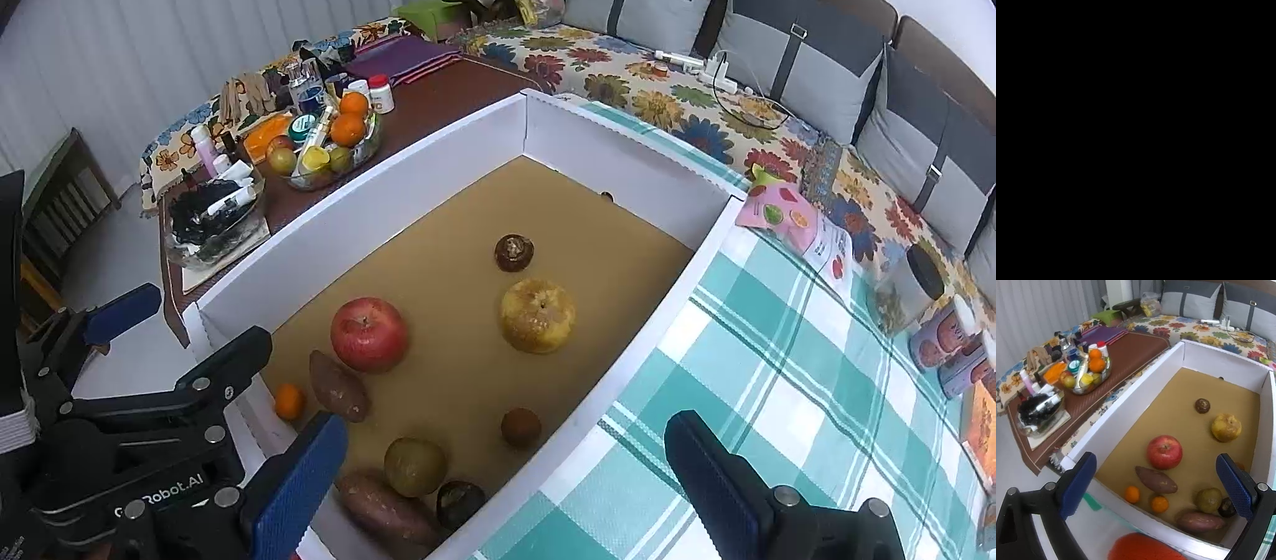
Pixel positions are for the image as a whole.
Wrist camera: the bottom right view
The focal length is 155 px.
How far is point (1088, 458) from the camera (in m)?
0.094
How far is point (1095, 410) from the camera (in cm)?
57.7
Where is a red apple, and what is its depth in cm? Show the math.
Position in the image: (1164, 451)
Endpoints: (1146, 452), (1182, 452)
Apparent size = 1182 - 1146 = 36 px
Physical size ≈ 6.7 cm
Distance = focal length * physical size / apparent size = 155 * 6.7 / 36 = 28.8 cm
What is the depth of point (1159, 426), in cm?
36.8
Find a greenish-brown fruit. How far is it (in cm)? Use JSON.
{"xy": [1210, 500], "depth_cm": 21.4}
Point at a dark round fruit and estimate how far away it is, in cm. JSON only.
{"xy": [1226, 506], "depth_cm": 21.9}
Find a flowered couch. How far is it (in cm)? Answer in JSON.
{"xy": [1207, 330], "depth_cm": 99.5}
